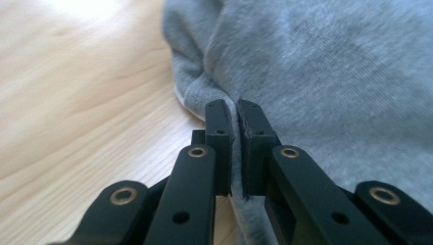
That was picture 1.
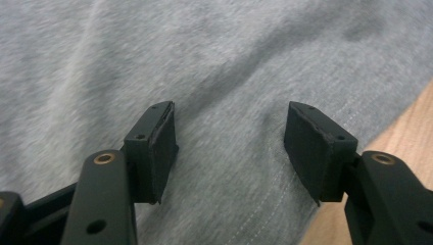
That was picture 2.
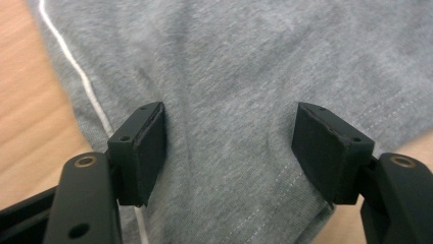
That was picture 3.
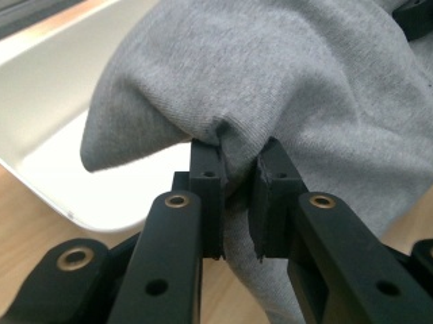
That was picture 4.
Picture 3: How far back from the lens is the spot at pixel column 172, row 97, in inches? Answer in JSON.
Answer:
{"value_in": 3.9}
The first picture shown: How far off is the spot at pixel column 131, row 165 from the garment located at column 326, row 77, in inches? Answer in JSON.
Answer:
{"value_in": 4.3}
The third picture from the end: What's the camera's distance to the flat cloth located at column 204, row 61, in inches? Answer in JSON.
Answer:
{"value_in": 4.4}
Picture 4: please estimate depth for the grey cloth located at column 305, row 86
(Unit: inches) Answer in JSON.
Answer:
{"value_in": 4.3}
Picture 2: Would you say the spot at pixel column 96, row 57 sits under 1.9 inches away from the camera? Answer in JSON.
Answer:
{"value": false}
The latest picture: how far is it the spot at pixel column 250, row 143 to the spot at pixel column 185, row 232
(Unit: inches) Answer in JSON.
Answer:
{"value_in": 1.6}
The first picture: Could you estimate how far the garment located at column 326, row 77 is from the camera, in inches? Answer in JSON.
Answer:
{"value_in": 4.4}
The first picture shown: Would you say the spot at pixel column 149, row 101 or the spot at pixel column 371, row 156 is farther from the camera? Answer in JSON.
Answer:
{"value": "spot at pixel column 149, row 101"}
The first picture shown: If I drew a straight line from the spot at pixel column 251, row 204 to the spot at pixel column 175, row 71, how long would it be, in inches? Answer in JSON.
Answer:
{"value_in": 3.1}
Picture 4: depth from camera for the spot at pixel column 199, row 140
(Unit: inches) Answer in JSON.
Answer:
{"value_in": 4.0}
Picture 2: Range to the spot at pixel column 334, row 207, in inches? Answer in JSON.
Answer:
{"value_in": 3.5}
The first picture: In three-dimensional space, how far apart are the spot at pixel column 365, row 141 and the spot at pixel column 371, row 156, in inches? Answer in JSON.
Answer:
{"value_in": 0.3}
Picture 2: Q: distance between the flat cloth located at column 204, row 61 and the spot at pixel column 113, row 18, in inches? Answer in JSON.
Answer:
{"value_in": 2.2}
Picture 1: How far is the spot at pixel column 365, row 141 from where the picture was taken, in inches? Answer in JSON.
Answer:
{"value_in": 4.1}
